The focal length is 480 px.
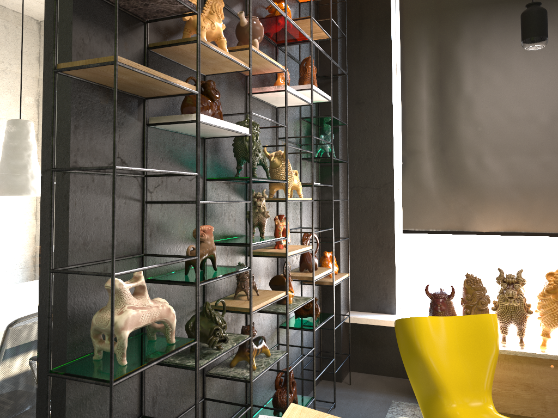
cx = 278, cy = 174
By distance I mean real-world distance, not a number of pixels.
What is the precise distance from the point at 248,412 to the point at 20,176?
6.81 ft

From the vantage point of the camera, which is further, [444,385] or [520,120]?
[520,120]

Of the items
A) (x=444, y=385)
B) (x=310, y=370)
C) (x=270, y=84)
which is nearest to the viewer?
(x=444, y=385)

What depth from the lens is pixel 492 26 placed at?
4.18 metres

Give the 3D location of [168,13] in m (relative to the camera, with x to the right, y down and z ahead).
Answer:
(-0.46, -0.68, 2.02)

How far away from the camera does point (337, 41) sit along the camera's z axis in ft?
14.4

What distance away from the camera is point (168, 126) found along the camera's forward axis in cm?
214

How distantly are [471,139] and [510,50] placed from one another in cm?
82

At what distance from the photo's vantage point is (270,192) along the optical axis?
122 inches

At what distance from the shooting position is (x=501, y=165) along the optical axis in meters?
4.10

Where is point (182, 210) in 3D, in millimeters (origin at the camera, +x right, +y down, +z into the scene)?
(-467, 176, 2338)

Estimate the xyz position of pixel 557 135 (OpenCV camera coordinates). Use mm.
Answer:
(2292, -316, 3964)

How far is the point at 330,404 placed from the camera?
3806 millimetres

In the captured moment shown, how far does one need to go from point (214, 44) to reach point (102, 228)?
128cm

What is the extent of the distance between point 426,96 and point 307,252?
6.27 ft

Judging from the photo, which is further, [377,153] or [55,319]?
[377,153]

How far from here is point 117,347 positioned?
162 cm

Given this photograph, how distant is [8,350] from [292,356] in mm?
2482

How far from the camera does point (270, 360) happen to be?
2.68 metres

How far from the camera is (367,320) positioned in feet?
14.1

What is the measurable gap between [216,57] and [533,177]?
9.97 ft

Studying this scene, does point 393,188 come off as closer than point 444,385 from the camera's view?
No

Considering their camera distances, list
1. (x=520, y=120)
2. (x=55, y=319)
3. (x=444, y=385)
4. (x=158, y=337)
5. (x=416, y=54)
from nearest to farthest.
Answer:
(x=55, y=319) → (x=158, y=337) → (x=444, y=385) → (x=520, y=120) → (x=416, y=54)
